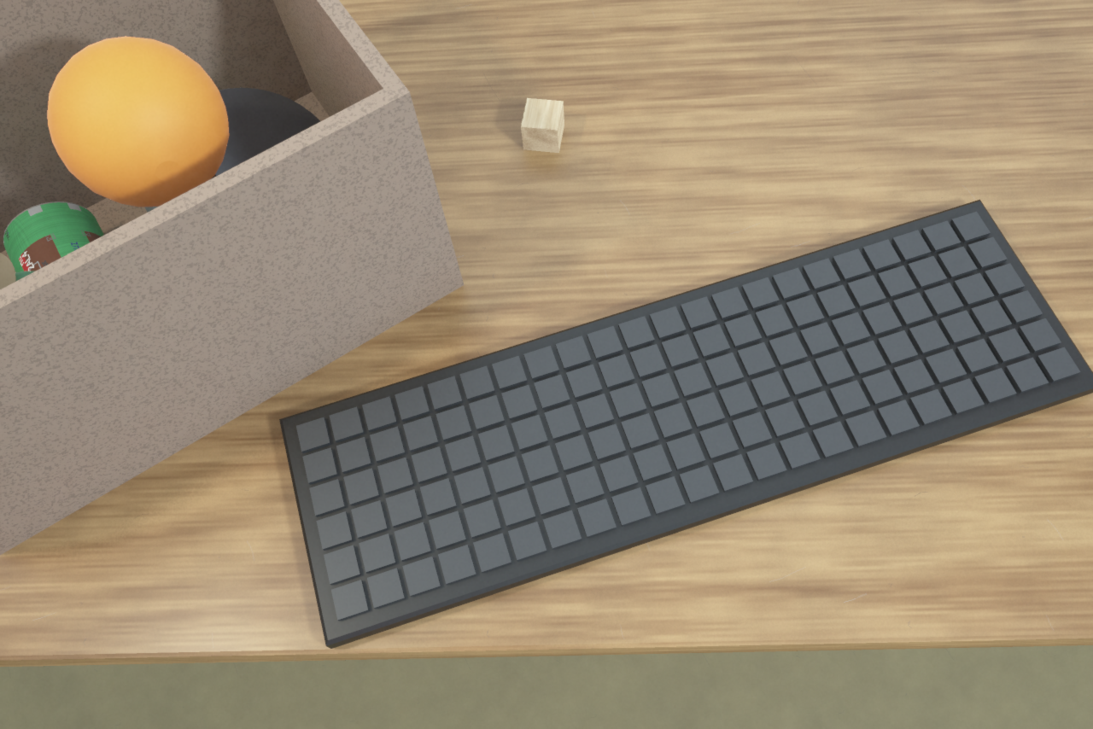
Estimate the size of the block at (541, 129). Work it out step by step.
Physical size ≈ 3.1 cm
Edge pixels: (540, 150), (544, 100)
Size in the image = sqrt((544 - 540)^2 + (150 - 100)^2) = 50 px
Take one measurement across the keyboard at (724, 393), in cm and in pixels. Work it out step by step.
Physical size ≈ 43.2 cm
Edge pixels: (303, 534), (1038, 289)
Size in the image = sqrt((1038 - 303)^2 + (534 - 289)^2) = 775 px
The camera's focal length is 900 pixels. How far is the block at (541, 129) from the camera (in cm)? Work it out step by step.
Depth = focal length * physical size / size in the image = 900 * 3.1 / 50 = 55.8 cm
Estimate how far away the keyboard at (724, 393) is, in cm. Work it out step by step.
Depth = focal length * physical size / size in the image = 900 * 43.2 / 775 = 50.2 cm
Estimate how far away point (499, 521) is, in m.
0.47
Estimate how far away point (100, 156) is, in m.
0.40
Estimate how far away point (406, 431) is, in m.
0.49
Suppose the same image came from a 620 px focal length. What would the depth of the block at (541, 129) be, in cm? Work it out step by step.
Depth = focal length * physical size / size in the image = 620 * 3.1 / 50 = 38.4 cm
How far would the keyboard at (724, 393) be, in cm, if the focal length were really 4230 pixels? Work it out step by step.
Depth = focal length * physical size / size in the image = 4230 * 43.2 / 775 = 235.8 cm
